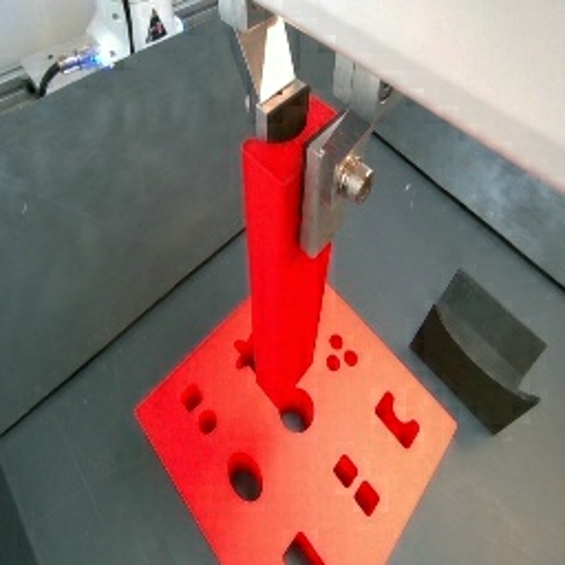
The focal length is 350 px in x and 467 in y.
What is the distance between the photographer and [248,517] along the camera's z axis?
29.7 cm

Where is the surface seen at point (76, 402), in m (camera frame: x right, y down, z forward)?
(-0.221, 0.098, 0.380)

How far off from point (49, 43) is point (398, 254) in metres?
0.688

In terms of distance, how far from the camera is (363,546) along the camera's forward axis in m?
0.293

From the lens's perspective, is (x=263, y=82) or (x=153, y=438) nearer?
(x=263, y=82)

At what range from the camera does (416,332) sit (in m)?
0.451

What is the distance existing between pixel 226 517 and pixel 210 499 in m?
0.018

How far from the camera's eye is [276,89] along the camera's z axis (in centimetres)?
12.5

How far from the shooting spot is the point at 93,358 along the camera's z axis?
1.326 feet

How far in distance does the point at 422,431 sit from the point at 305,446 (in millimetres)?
119

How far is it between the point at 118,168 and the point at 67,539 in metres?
0.285

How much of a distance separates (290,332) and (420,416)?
222mm

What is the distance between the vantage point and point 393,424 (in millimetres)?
355

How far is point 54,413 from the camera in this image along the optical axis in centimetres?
37.2

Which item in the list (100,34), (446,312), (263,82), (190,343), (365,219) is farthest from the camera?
(100,34)

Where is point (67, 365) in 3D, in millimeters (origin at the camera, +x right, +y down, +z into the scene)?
(-232, 67, 381)

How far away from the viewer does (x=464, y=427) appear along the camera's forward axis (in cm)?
39.8

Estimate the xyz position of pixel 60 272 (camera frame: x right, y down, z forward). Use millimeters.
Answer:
(-226, -10, 360)

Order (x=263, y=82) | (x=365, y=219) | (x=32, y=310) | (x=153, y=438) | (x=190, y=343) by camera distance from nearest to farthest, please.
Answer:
1. (x=263, y=82)
2. (x=153, y=438)
3. (x=32, y=310)
4. (x=190, y=343)
5. (x=365, y=219)

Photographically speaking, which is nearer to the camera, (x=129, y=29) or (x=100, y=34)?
(x=129, y=29)

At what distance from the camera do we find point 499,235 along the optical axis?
21.15 inches

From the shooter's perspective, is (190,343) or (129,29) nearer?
(190,343)

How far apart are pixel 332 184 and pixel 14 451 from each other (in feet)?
1.324
